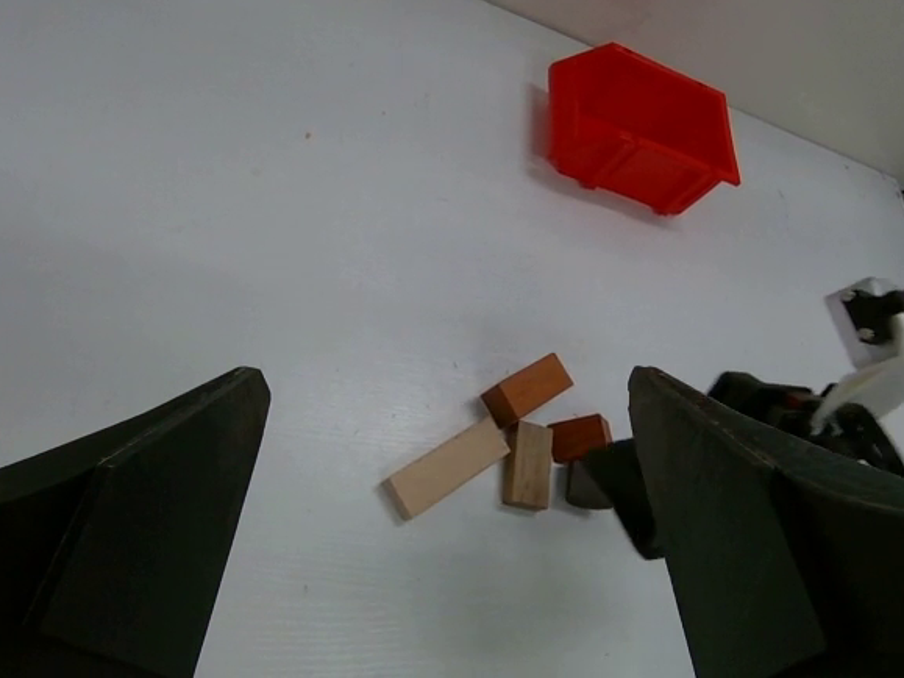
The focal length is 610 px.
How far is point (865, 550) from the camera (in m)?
0.06
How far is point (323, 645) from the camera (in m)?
0.35
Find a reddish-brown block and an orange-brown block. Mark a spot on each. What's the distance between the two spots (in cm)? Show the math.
Reddish-brown block: pixel (583, 435), depth ≈ 46.0 cm
Orange-brown block: pixel (514, 397), depth ≈ 43.7 cm
Gap across the image ≈ 6.2 cm
Depth gap = 46.0 − 43.7 = 2.3 cm
Distance = √(gap across the image² + depth gap²) = √(6.2² + 2.3²) = 6.6 cm
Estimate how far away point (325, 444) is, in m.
0.40
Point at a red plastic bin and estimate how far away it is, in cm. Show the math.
Pixel: (628, 107)
Edge pixels: (549, 91), (739, 179)
Apparent size = √((739 − 549)² + (179 − 91)²) = 209 px
Physical size ≈ 20.0 cm
Depth = focal length × physical size / apparent size = 610 × 20.0 / 209 = 58.4 cm
